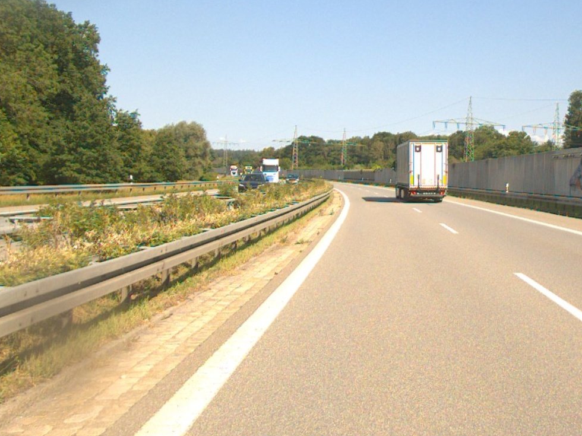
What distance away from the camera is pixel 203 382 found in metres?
7.36

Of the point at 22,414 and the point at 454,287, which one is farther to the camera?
the point at 454,287

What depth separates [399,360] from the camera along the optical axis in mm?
8066

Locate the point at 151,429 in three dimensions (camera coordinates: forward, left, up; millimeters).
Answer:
(6061, 841, -1233)

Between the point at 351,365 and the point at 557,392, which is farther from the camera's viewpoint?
the point at 351,365

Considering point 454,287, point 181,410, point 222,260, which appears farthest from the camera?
point 222,260

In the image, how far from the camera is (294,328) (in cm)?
996

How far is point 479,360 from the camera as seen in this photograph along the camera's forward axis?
26.3 ft

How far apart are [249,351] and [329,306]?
3067mm

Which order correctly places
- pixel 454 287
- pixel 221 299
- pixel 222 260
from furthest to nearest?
pixel 222 260, pixel 454 287, pixel 221 299

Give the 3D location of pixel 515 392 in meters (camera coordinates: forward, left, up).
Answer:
(6.82, -1.61, -1.20)

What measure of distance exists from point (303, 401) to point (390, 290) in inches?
256

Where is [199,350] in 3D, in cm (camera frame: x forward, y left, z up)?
(872, 80, -112)

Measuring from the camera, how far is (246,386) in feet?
23.7

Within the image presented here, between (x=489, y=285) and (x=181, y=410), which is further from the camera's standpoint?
(x=489, y=285)

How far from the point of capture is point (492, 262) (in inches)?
681

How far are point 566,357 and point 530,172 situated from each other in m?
56.6

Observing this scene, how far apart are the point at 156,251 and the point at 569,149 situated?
44725 millimetres

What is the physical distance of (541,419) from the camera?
6006 mm

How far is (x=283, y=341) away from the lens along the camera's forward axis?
927 cm

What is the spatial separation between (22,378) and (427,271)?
31.4ft

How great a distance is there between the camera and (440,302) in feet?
38.6

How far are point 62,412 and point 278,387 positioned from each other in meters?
1.50
